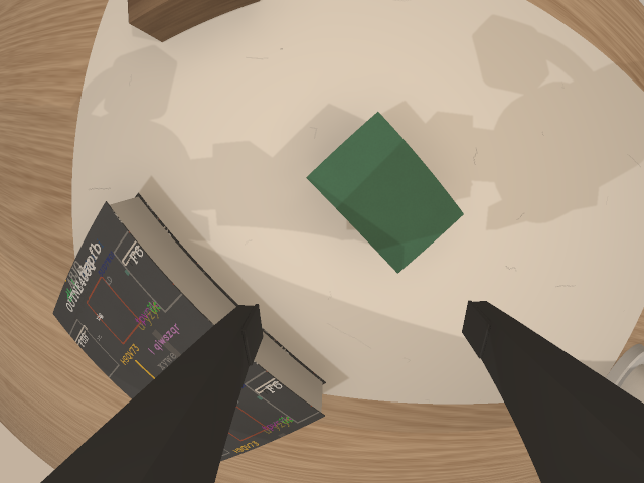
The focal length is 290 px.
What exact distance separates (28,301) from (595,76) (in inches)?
22.34

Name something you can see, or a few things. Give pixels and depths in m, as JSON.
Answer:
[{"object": "block", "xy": [385, 192], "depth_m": 0.123}, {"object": "book", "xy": [163, 311], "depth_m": 0.151}]

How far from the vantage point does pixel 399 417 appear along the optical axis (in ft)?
0.694

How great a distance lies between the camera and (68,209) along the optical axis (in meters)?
0.171

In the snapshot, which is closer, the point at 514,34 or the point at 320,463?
the point at 514,34

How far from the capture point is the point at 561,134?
0.142 m

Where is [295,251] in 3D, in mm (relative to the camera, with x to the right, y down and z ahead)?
(-16, 6, 172)

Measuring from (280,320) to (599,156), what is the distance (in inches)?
10.46

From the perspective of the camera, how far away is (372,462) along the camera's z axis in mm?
234

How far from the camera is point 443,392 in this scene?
0.203 m

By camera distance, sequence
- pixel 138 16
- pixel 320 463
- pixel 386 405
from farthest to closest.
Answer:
pixel 320 463, pixel 386 405, pixel 138 16

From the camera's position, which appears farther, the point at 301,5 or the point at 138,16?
the point at 301,5

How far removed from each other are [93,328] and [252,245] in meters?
0.138

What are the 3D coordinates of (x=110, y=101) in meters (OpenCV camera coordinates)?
(-0.147, -0.095, 0.148)

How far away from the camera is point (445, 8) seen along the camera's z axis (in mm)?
126

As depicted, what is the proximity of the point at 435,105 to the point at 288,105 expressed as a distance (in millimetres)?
83

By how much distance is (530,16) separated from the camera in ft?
0.391

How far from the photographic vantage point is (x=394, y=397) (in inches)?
8.04
